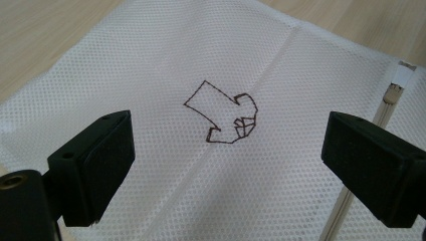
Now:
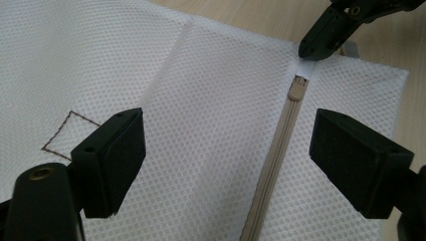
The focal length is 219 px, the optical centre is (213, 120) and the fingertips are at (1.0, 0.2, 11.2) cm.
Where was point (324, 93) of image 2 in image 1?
[417, 101]
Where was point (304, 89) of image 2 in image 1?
[398, 95]
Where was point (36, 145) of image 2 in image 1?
[178, 100]
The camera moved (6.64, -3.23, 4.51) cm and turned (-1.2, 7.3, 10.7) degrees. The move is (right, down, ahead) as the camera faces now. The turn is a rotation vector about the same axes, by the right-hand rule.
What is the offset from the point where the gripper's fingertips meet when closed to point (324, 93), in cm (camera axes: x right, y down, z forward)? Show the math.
Same point in image 1: (417, 101)
Lens distortion: small
With the camera's turn undone = (417, 101) rotated by (1.2, -7.3, -10.7) degrees = (364, 67)
Parallax in x = 364 − 324 = 40 px
Pixels from centre = 364 − 213 = 151 px
Depth = (focal length × move right − pixels from centre × move ahead) ÷ parallax = (219 × 6.64 − 151 × 4.51) ÷ 40 = (1454.16 − 681.01) ÷ 40 = 773.15 ÷ 40 = 19.3 cm
Right of the camera = (x − centre x) × depth ÷ focal length = (324 − 213) × 19.3 ÷ 219 = 9.8 cm
Down from the camera = (y − centre y) × depth ÷ focal length = (93 − 120) × 19.3 ÷ 219 = -2.4 cm
From the fingertips = (right, down, depth) − fingertips = (9.8, -2.4, 19.3) − (1.0, 0.2, 11.2) = (8.8, -2.6, 8.1) cm
Would the fingertips close on that exact spot? no
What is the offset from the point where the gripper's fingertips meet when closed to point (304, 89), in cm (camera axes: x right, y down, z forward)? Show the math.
Same point in image 1: (398, 95)
Lens distortion: small
With the camera's turn undone = (398, 95) rotated by (1.2, -7.3, -10.7) degrees = (348, 64)
Parallax in x = 348 − 304 = 44 px
Pixels from centre = 348 − 213 = 135 px
Depth = (focal length × move right − pixels from centre × move ahead) ÷ parallax = (219 × 6.64 − 135 × 4.51) ÷ 44 = (1454.16 − 608.85) ÷ 44 = 845.31 ÷ 44 = 19.2 cm
Right of the camera = (x − centre x) × depth ÷ focal length = (304 − 213) × 19.2 ÷ 219 = 8.0 cm
Down from the camera = (y − centre y) × depth ÷ focal length = (89 − 120) × 19.2 ÷ 219 = -2.7 cm
From the fingertips = (right, down, depth) − fingertips = (8.0, -2.7, 19.2) − (1.0, 0.2, 11.2) = (7.0, -2.9, 8.0) cm
Would the fingertips close on that exact spot? no
